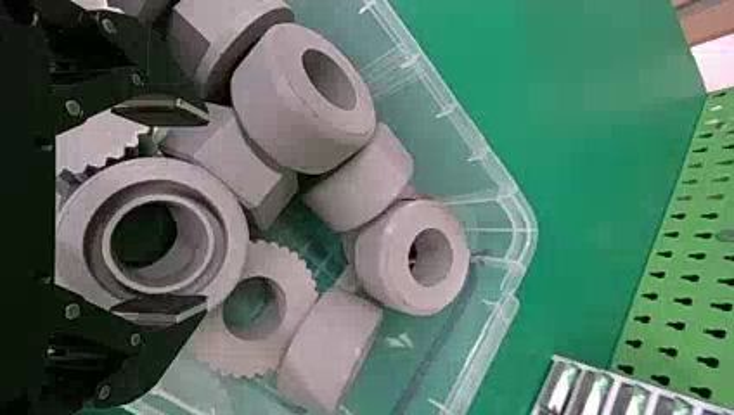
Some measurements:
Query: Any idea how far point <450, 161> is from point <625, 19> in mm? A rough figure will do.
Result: 660 millimetres
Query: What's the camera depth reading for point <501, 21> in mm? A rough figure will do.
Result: 539 millimetres
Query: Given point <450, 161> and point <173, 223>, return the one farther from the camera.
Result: Point <450, 161>
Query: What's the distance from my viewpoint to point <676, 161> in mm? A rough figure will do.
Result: 813 millimetres
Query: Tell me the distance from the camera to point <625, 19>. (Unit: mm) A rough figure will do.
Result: 714 millimetres
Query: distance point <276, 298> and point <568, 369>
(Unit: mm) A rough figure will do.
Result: 446 millimetres
